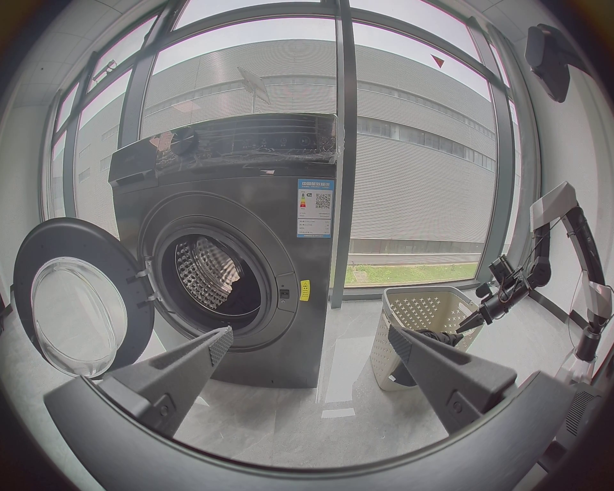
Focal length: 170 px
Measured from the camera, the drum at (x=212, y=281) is 591 mm away.
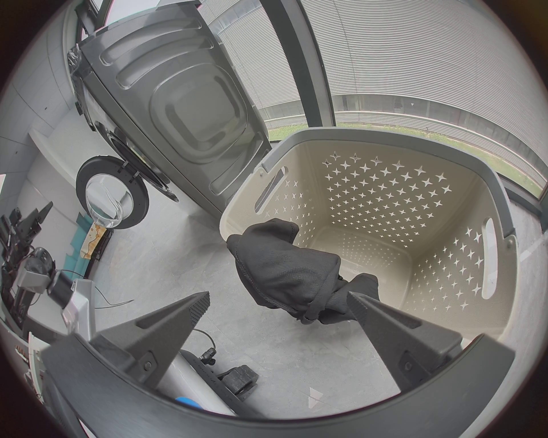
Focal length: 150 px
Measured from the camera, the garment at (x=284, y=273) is 146 mm away.
